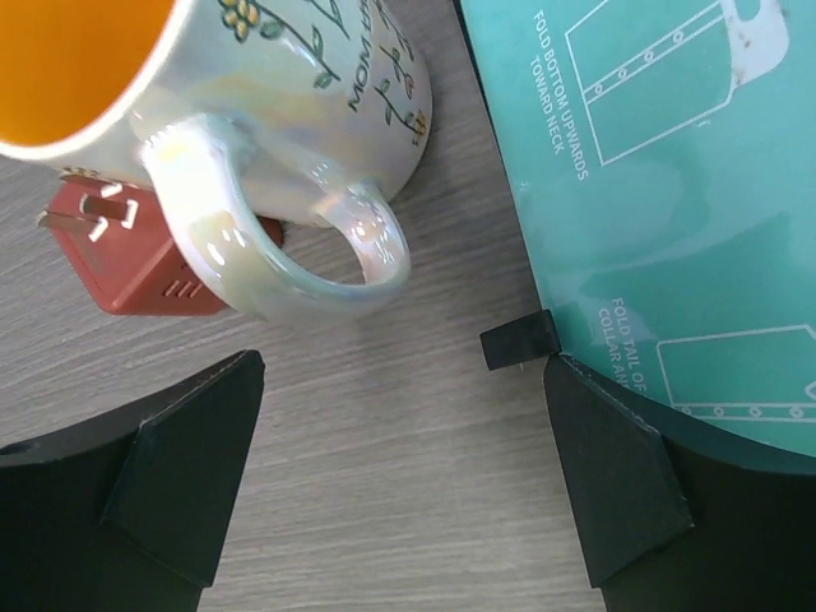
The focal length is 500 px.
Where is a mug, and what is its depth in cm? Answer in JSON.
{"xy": [282, 109], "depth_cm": 11.7}
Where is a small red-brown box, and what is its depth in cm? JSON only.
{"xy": [129, 262], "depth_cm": 17.6}
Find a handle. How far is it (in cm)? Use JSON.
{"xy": [194, 160], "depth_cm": 10.1}
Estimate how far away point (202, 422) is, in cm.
10.9
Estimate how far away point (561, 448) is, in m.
0.136
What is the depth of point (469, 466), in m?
0.192
